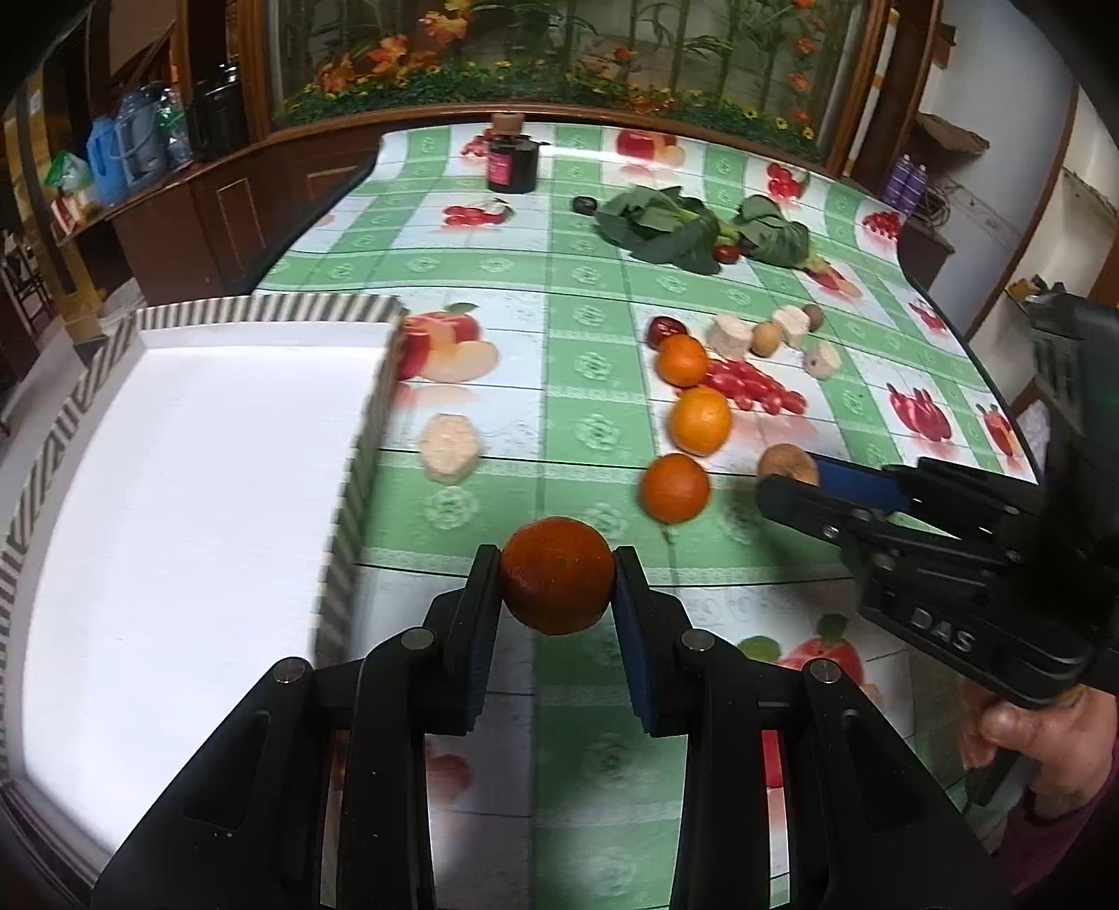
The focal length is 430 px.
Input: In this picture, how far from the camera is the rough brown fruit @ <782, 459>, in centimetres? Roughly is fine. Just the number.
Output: 17
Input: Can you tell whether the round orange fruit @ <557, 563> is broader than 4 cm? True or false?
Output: false
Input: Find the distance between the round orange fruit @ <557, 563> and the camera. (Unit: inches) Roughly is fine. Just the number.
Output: 4
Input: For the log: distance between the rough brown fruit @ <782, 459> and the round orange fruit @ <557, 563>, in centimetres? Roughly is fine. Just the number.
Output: 12
